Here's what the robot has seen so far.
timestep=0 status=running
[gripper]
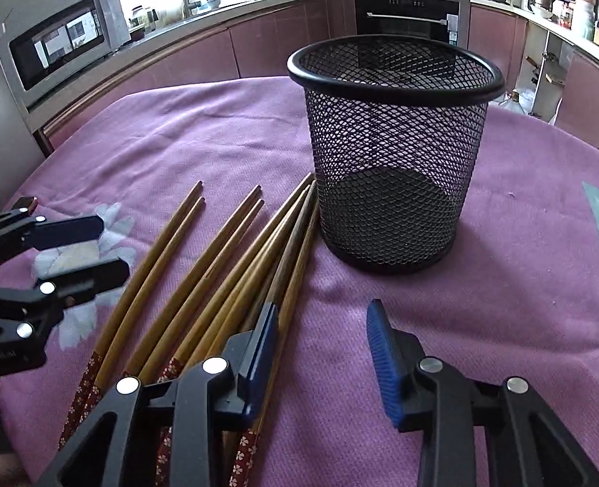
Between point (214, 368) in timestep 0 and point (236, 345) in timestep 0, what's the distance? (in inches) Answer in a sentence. I'd say 0.8 inches.
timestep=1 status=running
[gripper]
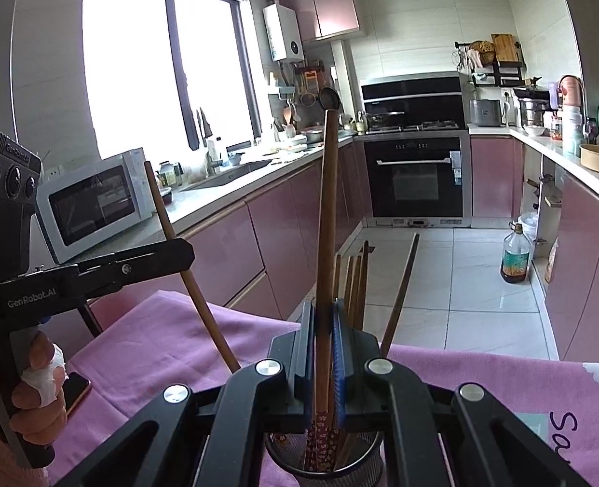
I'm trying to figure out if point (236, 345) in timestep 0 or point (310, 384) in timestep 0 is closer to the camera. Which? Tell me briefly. Closer: point (236, 345) in timestep 0
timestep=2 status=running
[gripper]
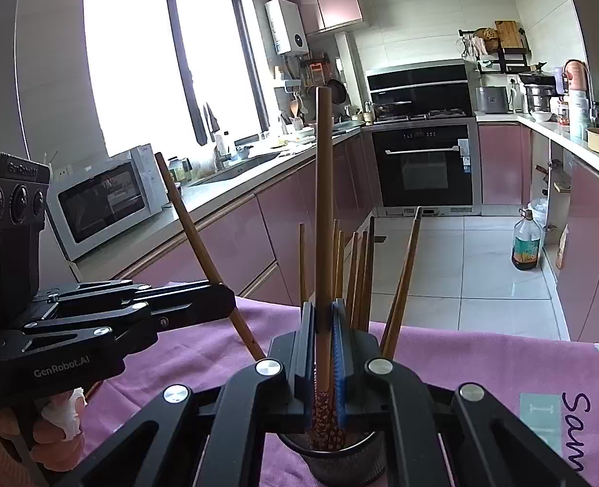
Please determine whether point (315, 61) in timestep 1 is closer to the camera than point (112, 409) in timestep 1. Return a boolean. False
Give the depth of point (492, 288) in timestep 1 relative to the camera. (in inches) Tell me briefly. Somewhere near 54.3 inches.
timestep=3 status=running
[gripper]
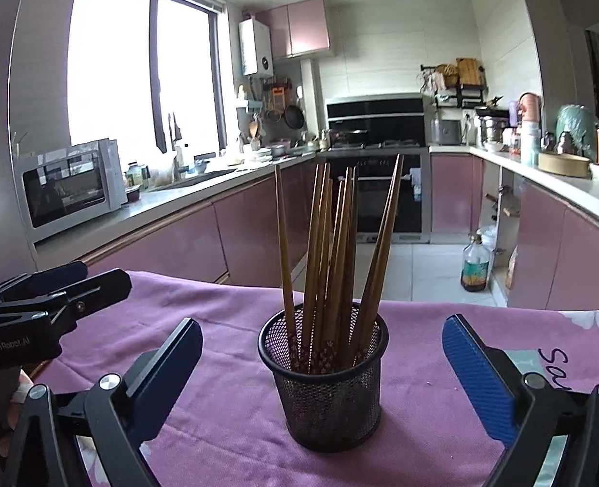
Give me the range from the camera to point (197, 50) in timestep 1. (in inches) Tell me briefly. Somewhere near 63.6 inches.
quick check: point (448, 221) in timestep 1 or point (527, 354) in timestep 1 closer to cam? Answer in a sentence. It's point (527, 354) in timestep 1.
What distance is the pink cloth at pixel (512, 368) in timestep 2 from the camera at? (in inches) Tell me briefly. Around 9.3 inches.
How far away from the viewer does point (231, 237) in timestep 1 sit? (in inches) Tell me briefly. Roughly 41.7 inches.
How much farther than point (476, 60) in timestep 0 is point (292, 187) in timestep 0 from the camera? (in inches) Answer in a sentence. My estimate is 3.9 inches.
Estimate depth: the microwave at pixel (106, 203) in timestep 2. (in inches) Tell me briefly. About 30.6 inches from the camera.
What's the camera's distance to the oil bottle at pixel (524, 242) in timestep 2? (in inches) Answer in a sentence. Its depth is about 49.4 inches.
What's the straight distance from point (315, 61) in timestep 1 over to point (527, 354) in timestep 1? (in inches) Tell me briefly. Best guess: 111.1 inches.
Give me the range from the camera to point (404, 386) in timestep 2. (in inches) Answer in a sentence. I'd estimate 2.7 inches.
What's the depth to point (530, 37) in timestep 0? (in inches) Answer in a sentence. It's 39.1 inches away.
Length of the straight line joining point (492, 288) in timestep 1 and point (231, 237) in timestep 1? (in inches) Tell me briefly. Close to 54.4 inches.
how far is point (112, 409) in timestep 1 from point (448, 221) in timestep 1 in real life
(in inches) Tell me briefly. About 91.8 inches, straight-line.
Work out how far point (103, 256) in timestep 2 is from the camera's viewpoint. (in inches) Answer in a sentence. That's 27.3 inches.
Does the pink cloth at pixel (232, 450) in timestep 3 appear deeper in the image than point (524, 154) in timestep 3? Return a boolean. False
